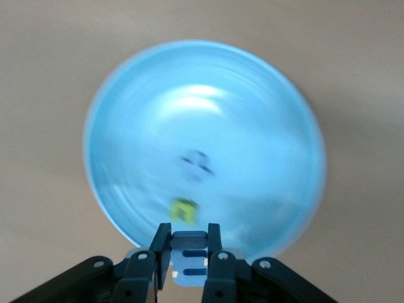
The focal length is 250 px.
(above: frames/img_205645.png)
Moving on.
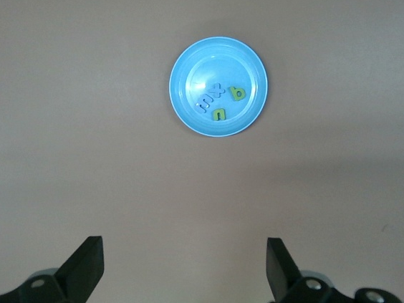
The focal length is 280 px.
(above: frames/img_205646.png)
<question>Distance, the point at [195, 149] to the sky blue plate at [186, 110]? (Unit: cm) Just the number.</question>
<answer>8.9</answer>
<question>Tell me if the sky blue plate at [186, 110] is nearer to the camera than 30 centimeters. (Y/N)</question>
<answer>N</answer>
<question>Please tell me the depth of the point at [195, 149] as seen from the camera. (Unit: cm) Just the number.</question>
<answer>61.3</answer>
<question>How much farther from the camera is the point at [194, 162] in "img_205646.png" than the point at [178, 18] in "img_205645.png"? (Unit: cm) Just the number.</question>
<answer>42.2</answer>
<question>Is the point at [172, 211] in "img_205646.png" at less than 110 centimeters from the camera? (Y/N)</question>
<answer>Y</answer>
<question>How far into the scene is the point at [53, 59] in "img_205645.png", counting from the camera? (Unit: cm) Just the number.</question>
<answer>22.6</answer>
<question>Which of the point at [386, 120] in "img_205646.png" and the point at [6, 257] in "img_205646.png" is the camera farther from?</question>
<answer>point at [6, 257] in "img_205646.png"</answer>
